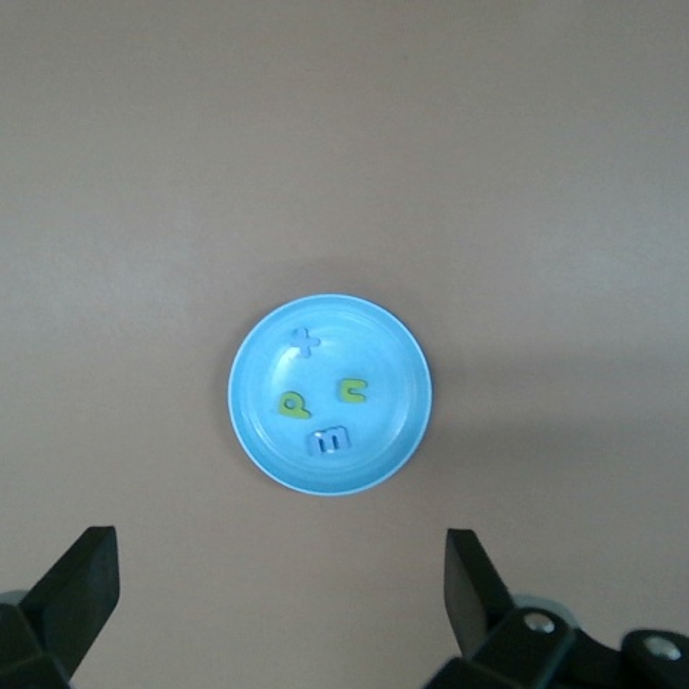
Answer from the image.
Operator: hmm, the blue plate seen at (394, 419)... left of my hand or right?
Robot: right
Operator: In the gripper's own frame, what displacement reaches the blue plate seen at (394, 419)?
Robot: 8.9 centimeters right, 4.4 centimeters down and 40.2 centimeters forward
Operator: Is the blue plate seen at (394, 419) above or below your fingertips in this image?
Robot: above
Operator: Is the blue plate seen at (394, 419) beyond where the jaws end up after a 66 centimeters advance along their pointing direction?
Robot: no
